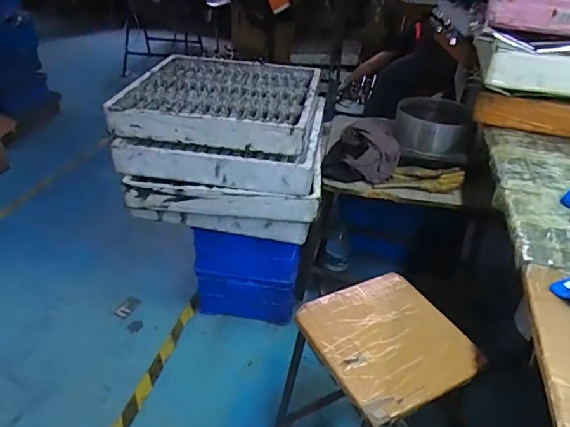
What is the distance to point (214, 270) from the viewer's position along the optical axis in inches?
59.02

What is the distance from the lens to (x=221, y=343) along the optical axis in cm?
148.3

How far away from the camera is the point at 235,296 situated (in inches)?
60.53

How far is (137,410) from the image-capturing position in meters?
1.288

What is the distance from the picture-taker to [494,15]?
1094 millimetres

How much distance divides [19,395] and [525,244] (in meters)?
1.438

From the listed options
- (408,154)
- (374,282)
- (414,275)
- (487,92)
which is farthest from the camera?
(414,275)

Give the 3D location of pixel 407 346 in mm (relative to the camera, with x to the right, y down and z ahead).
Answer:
(231, 250, 852)

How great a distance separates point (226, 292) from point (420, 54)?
1.787 meters

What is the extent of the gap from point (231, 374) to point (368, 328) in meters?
0.673

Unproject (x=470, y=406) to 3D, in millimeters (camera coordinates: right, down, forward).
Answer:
(497, 519, 1216)

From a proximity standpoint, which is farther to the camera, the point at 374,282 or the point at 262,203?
the point at 262,203

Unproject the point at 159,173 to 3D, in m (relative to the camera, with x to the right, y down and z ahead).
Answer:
(-0.333, -0.107, 1.192)

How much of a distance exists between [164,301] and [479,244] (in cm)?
107.3

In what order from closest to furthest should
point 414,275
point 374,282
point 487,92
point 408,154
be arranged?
point 374,282 < point 487,92 < point 408,154 < point 414,275

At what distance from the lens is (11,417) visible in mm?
1244

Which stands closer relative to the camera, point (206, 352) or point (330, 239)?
point (206, 352)

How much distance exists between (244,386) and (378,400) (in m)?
0.709

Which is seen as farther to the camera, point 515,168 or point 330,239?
point 330,239

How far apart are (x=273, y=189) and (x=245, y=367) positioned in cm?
60.2

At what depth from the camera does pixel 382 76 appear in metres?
2.598

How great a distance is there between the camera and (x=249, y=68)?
62.94 inches

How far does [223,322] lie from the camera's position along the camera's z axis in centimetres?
154.0
